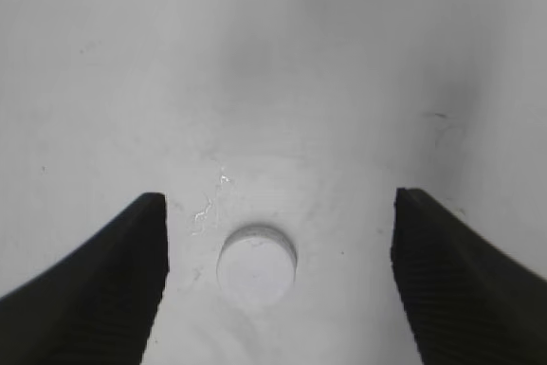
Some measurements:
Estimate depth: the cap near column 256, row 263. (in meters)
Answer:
About 0.234 meters from the camera.
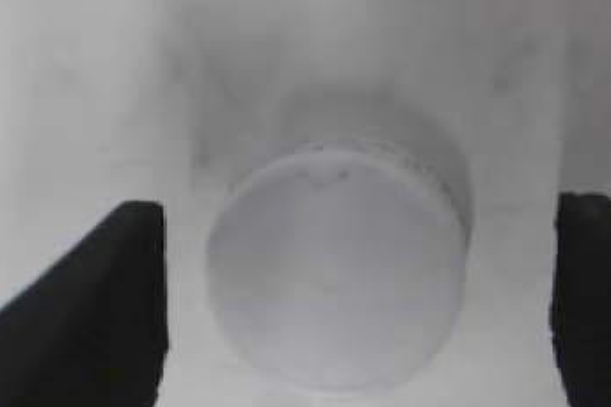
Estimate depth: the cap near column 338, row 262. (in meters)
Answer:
About 0.137 meters from the camera.
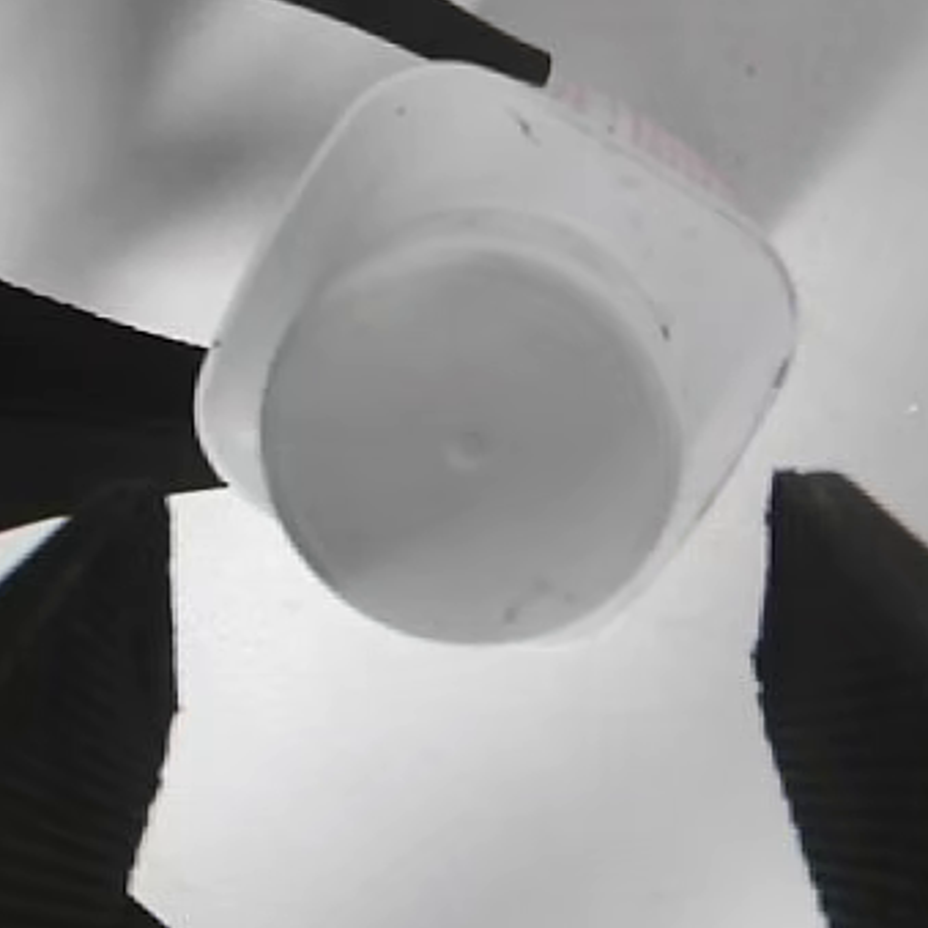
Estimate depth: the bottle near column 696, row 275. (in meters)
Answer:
About 0.142 meters from the camera.
